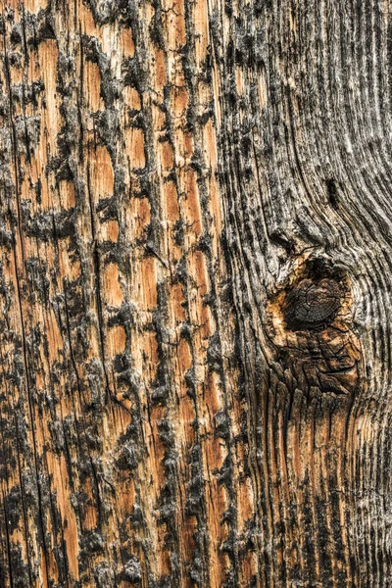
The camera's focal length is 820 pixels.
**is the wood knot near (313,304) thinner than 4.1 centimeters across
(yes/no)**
Yes.

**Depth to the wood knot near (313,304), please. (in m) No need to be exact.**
About 0.32 meters.

